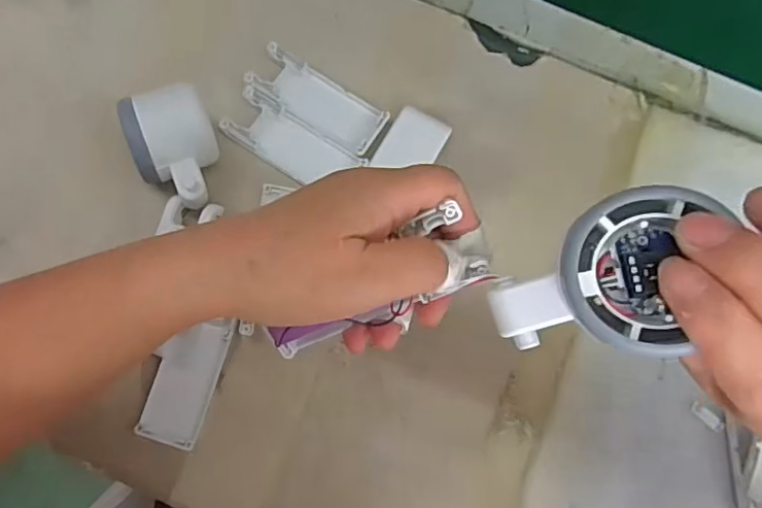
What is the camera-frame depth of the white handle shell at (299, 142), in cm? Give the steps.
Edges: (218, 124), (362, 161)
True span across the line of sight ≈ 10.6 cm
Span in the image = √((362 − 218)² + (161 − 124)²) = 149 px
Focal length ≈ 590 px
Depth = focal length × true span / span in the image = 590 × 10.6 / 149 = 42.0 cm
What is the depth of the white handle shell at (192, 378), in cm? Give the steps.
Edges: (205, 323), (159, 444)
True span across the line of sight ≈ 8.4 cm
Span in the image = √((205 − 159)² + (444 − 323)²) = 129 px
Depth = focal length × true span / span in the image = 590 × 8.4 / 129 = 38.4 cm
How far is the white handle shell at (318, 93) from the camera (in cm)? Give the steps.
Edges: (246, 75), (368, 152)
True span across the line of sight ≈ 10.5 cm
Span in the image = √((368 − 246)² + (152 − 75)²) = 144 px
Depth = focal length × true span / span in the image = 590 × 10.5 / 144 = 43.0 cm
